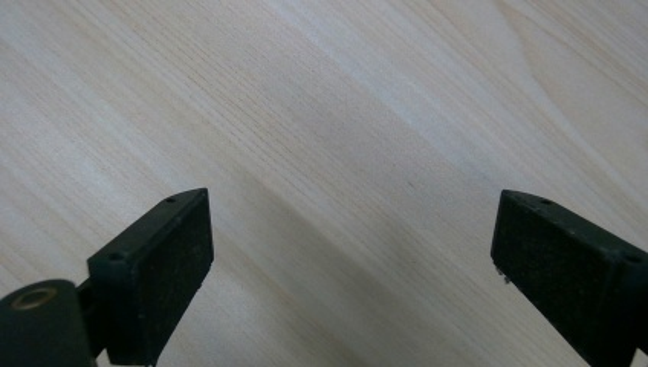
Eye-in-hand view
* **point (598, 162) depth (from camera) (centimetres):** 13.6
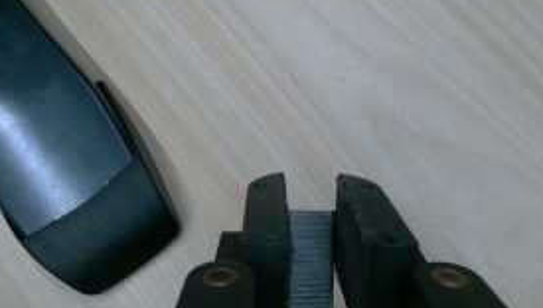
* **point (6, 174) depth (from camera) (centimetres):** 13.9
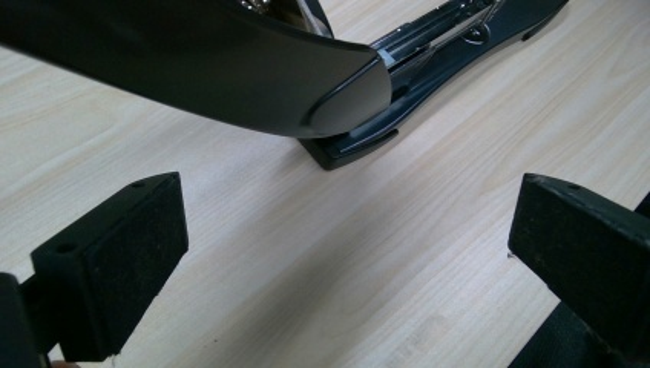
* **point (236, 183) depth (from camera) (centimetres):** 18.1
